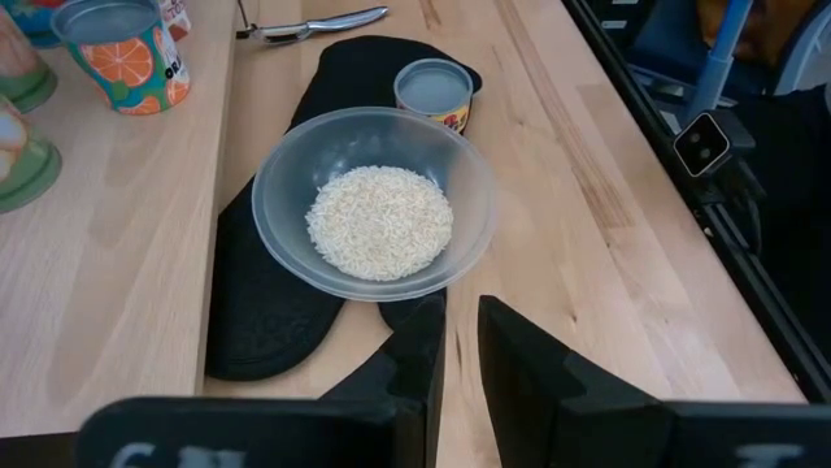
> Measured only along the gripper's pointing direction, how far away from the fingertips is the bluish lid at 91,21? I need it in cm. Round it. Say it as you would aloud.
Twenty-one centimetres.
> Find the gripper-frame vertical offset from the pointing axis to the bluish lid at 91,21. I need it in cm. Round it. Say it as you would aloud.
Up ten centimetres.
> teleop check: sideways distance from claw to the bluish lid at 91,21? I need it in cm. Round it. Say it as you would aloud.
Left twenty-three centimetres.
